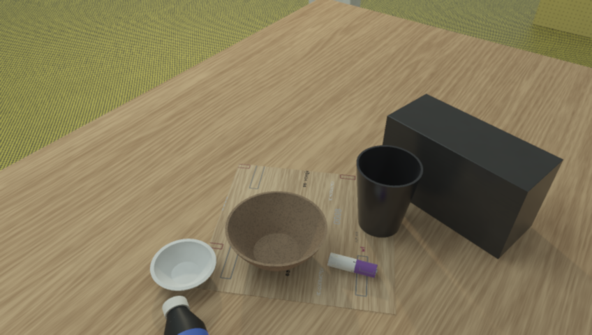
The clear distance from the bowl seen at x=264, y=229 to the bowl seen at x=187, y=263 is 1in.
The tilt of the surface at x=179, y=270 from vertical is 90 degrees.
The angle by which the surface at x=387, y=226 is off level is 83 degrees.
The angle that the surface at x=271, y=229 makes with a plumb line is 39 degrees.
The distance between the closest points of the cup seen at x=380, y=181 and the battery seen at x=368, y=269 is 2in.
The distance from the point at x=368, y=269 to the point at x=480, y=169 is 8in.
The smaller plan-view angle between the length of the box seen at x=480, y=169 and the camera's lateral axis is 48 degrees.
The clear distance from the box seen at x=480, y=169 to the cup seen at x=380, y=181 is 1in.
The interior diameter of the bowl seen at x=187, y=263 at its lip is 3in.
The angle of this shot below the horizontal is 40 degrees.
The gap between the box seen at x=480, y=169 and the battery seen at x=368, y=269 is 6in.
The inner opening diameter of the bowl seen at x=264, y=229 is 5in.
